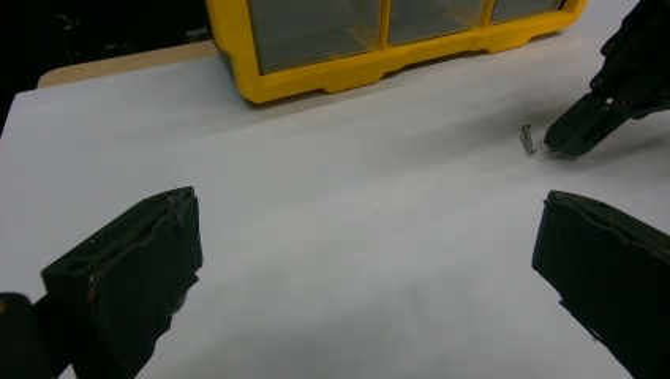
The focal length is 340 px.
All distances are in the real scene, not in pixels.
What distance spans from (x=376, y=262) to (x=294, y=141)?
0.12m

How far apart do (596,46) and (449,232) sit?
0.34 metres

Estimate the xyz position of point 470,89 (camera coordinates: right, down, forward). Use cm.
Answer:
(12.5, -9.3, 31.6)

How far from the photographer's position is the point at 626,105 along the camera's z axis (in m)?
0.20

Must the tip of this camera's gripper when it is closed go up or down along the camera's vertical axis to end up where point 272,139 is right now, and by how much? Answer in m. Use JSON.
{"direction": "up", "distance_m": 0.046}

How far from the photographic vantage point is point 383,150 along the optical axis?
254mm

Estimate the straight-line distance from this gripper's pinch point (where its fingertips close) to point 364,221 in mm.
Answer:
95

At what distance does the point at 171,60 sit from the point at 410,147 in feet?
0.94

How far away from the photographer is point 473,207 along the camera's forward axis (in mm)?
215

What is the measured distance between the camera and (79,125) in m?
0.28

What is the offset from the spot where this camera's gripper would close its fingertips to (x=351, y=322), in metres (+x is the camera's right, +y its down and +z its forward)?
(-0.002, 0.057, 0.051)

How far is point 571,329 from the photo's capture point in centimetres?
16.2

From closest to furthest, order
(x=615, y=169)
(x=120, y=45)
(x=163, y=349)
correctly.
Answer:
(x=163, y=349) < (x=615, y=169) < (x=120, y=45)

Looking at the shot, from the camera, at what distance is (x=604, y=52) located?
8.62 inches

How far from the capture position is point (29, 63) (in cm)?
101.6

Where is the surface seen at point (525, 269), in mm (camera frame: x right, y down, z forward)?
(103, 43, 185)

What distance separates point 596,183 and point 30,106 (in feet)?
1.49

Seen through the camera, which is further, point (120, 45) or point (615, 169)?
point (120, 45)

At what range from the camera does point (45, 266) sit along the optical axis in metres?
0.19

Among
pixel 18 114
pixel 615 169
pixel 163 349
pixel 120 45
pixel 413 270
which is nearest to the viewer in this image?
pixel 163 349

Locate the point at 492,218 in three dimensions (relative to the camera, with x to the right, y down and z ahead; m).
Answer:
(0.096, 0.018, 0.209)

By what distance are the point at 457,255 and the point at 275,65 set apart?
0.20m

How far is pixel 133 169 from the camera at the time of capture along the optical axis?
24.1 centimetres

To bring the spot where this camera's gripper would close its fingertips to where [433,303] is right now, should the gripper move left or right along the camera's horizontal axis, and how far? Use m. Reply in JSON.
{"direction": "right", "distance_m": 0.040}

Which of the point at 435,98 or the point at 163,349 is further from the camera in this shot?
the point at 435,98

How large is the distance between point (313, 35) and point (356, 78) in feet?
0.18

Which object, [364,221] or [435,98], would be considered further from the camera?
[435,98]
